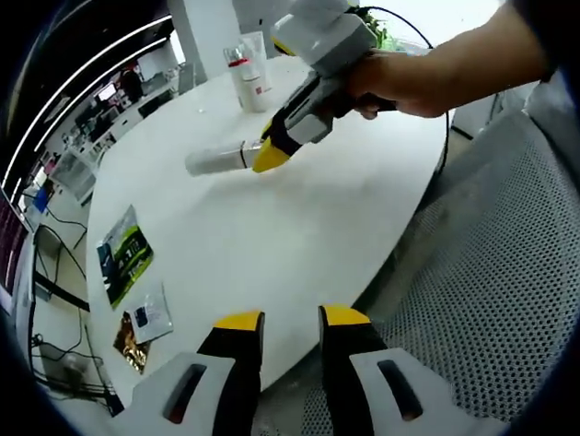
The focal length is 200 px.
Pixel (154,82) or pixel (363,110), farther from camera? Answer: Pixel (154,82) sits farther back.
Pixel (345,203) or pixel (352,304), farther from camera? Answer: Pixel (345,203) sits farther back.
Pixel (400,176) or pixel (303,50), farther from camera? Answer: Pixel (400,176) sits farther back.
Camera distance of pixel (214,297)? Answer: 16.4 centimeters from the camera.
How distant is pixel (363,110) from pixel (303,50)? Answer: The distance is about 8.9 centimeters.
what is distance between pixel (154,82) and pixel (345,203) Answer: ~385.6 centimeters
